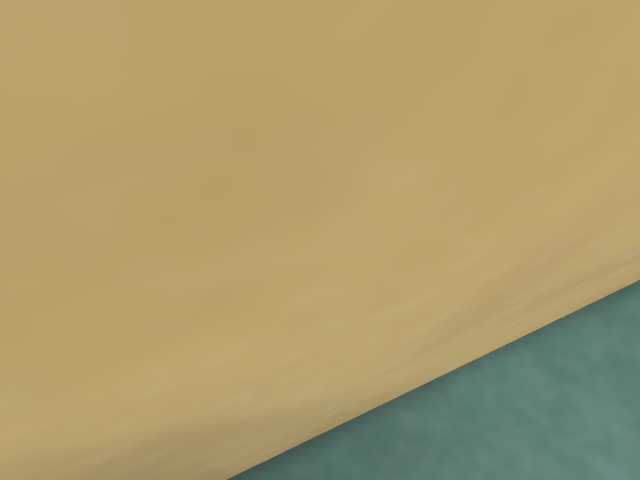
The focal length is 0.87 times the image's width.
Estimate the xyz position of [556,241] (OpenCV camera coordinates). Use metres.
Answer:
(0.162, 0.001, 0.382)

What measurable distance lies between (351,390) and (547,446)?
0.61 metres

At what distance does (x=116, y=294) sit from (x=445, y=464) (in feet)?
3.35

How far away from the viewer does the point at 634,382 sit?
109.5cm

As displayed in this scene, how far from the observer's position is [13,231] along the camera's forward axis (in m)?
0.11

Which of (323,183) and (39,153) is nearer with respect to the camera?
(39,153)

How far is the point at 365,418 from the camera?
1.08 meters

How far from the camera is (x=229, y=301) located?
8.08 inches

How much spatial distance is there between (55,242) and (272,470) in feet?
3.37

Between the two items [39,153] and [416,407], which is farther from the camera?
[416,407]

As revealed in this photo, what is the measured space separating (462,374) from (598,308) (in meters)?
0.32

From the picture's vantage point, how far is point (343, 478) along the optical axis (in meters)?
1.04

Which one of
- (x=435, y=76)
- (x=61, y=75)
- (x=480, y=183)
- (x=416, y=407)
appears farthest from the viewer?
(x=416, y=407)

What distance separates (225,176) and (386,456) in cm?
103.1

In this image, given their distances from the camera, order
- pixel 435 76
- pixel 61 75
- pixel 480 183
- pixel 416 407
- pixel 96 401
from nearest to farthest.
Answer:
pixel 61 75 < pixel 435 76 < pixel 480 183 < pixel 96 401 < pixel 416 407

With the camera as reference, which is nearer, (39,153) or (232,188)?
(39,153)

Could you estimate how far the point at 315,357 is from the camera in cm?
37.2

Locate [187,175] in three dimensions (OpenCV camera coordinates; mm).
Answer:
(-29, -14, 123)

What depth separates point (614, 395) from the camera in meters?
1.09

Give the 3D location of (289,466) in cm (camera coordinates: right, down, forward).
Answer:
(-5.8, 42.8, 105.5)

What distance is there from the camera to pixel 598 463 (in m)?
1.04

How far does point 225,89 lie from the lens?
0.10 m

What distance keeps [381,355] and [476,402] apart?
0.68m
